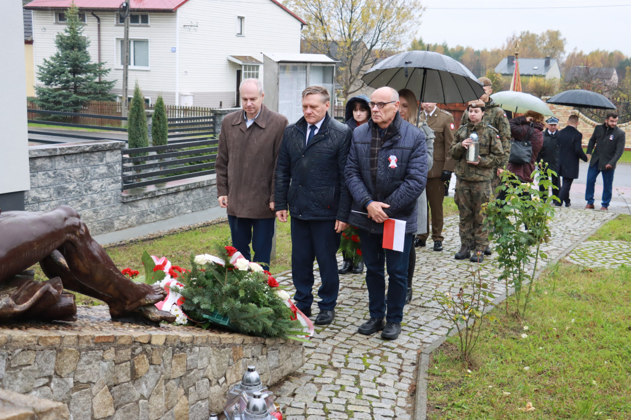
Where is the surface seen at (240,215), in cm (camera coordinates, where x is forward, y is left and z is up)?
(565, 70, -5)

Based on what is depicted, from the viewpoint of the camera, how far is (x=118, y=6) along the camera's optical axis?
31891 mm

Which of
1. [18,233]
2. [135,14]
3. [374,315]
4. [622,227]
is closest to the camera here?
[18,233]

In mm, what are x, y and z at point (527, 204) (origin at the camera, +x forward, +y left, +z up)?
(5738, -2017, 50)

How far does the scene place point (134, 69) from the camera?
3222 cm

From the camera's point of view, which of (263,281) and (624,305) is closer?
(263,281)

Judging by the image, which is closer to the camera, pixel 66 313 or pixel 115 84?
pixel 66 313

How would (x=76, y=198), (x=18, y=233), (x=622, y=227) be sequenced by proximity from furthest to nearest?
1. (x=622, y=227)
2. (x=76, y=198)
3. (x=18, y=233)

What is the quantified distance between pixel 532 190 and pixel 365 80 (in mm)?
2385

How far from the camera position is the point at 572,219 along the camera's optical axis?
11406mm

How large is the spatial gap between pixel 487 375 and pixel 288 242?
4605 millimetres

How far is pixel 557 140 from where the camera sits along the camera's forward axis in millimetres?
12906

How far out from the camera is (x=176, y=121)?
1469 centimetres

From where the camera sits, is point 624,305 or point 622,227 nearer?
point 624,305

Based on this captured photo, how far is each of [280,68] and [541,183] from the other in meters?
3.08

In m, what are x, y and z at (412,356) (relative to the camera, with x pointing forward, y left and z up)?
(5.02, -0.81, -1.22)

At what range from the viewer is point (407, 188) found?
4898 millimetres

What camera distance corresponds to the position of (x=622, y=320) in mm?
5809

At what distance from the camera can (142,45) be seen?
3234 centimetres

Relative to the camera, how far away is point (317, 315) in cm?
570

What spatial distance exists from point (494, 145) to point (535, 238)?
2.30 metres

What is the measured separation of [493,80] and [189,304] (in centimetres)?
4529

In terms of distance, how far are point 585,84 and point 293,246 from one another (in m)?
32.0
